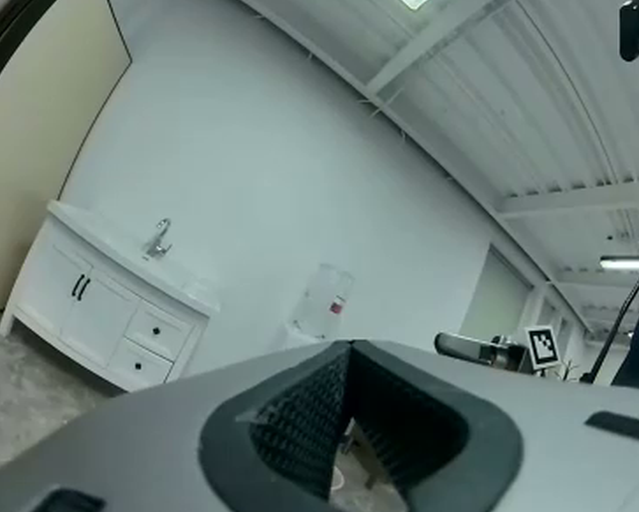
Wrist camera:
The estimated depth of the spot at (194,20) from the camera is 156.5 cm.
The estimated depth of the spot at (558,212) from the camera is 191.8 cm.
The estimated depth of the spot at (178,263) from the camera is 173.4 cm.
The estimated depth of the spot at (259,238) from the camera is 191.3 cm.
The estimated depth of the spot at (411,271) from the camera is 239.2 cm.
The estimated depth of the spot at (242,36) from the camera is 171.6 cm.
